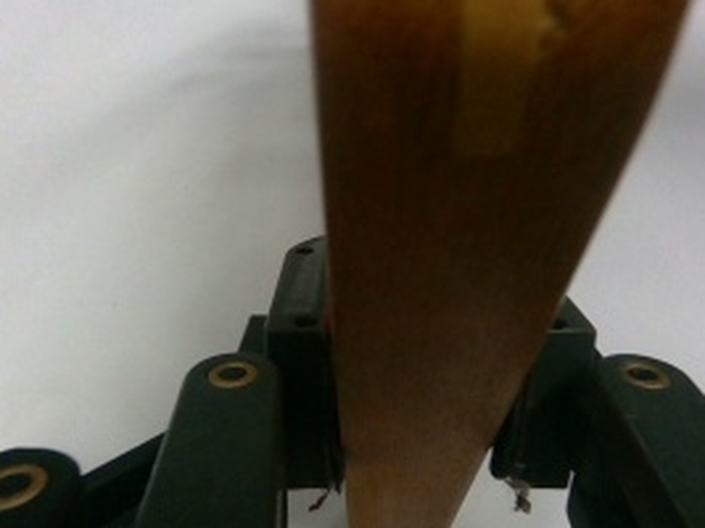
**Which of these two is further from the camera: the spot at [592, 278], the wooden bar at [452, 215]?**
The spot at [592, 278]

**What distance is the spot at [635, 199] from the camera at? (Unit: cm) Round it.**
~19cm

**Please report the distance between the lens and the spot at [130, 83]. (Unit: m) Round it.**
~0.22m

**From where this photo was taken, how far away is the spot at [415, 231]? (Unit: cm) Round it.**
~5cm

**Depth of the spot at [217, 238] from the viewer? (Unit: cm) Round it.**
~17cm

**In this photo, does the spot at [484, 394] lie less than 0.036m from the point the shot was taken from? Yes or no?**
No

